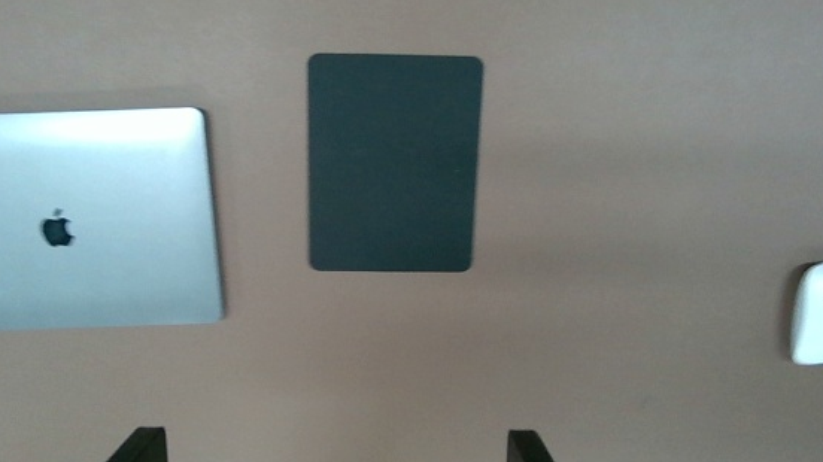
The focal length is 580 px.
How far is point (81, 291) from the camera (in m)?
0.571
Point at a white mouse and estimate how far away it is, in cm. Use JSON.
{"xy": [817, 339], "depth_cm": 59.4}
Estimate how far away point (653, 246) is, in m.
0.586
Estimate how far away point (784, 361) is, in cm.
62.2
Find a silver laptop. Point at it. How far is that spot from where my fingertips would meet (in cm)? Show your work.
Where the fingertips would meet: pixel (336, 460), depth: about 16.4 cm
Silver laptop: pixel (67, 219), depth: about 55.3 cm
Forward = object depth - fingertip depth = 55.3 - 16.4 = 38.9 cm
Right of the fingertips: about -28.3 cm
Down from the fingertips: about -8.4 cm
Straight-line distance = sqrt(forward^2 + right^2 + down^2) = sqrt(38.9^2 + (-28.3)^2 + (-8.4)^2) = 48.8 cm
